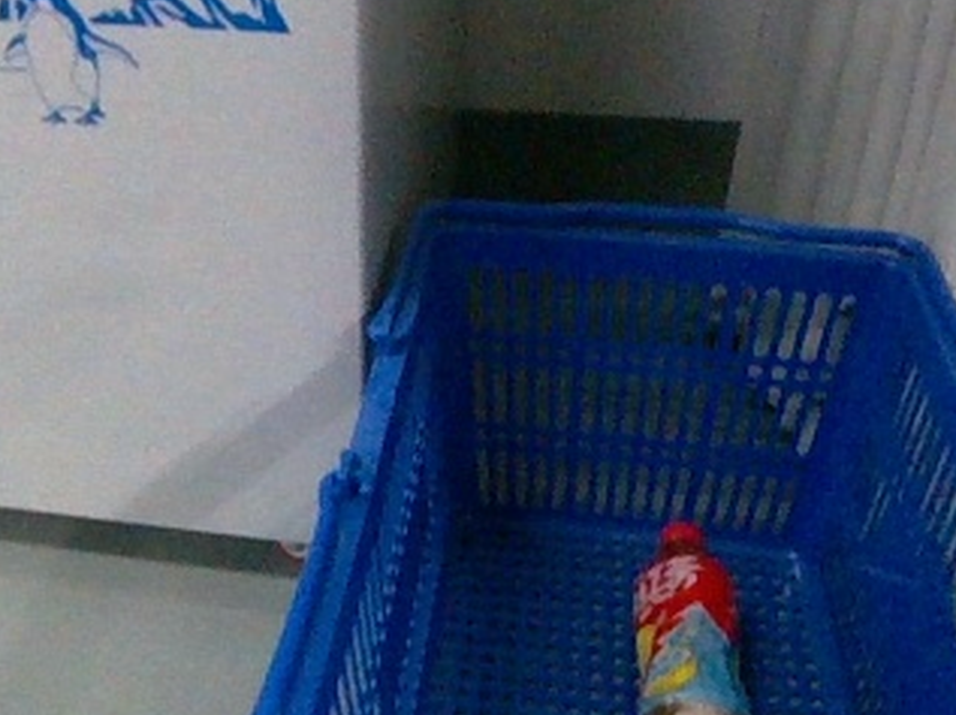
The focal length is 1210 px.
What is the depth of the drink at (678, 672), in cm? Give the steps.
Actual span ≈ 5.7 cm
Edge pixels: (639, 674), (741, 670)
Apparent span = √((741 − 639)² + (674 − 670)²) = 102 px
Distance = focal length × actual span ÷ apparent span = 1210 × 5.7 ÷ 102 = 67.6 cm
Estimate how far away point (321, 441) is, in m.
0.726
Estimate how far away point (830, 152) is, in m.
0.957
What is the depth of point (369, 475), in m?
0.562
